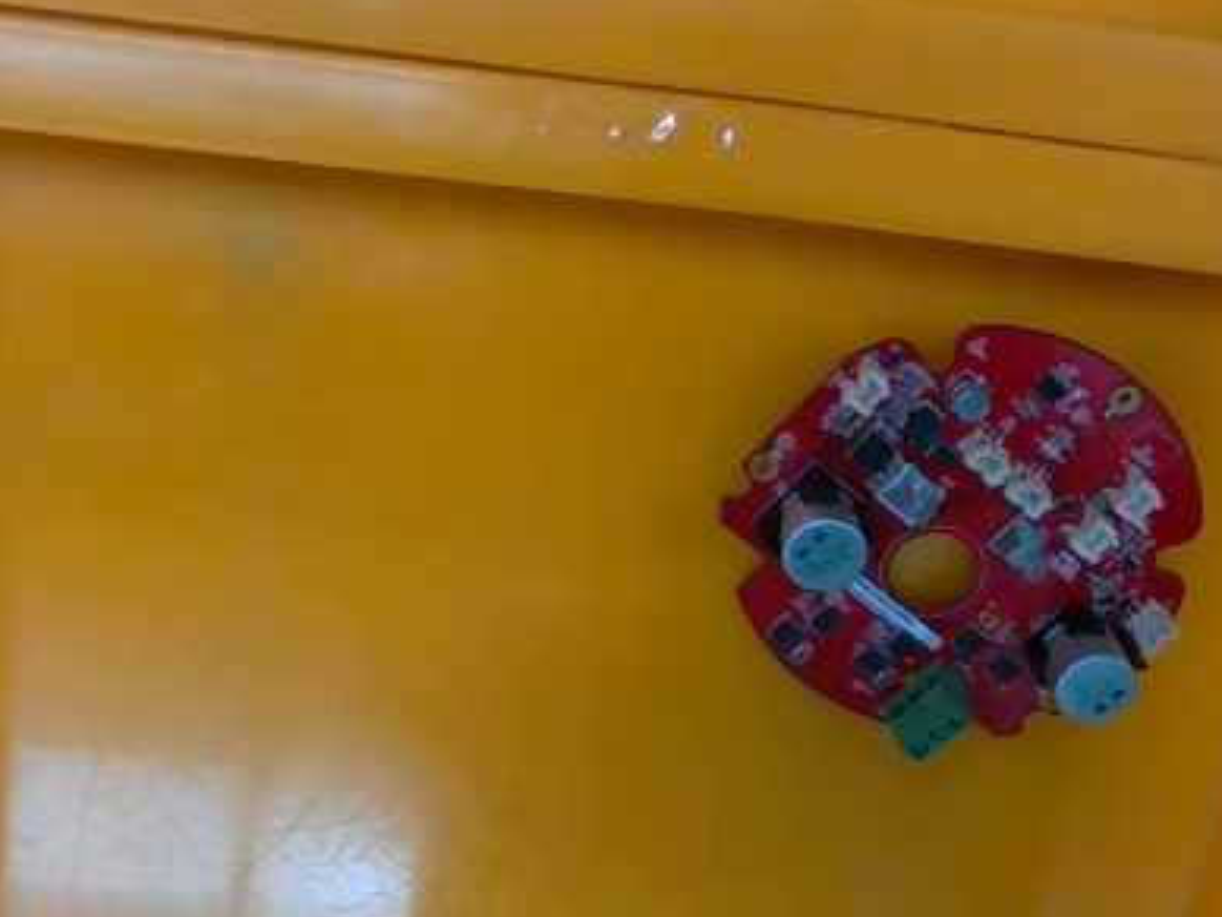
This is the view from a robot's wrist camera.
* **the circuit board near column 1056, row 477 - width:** 9.1 cm.
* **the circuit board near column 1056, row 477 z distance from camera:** 24.0 cm.
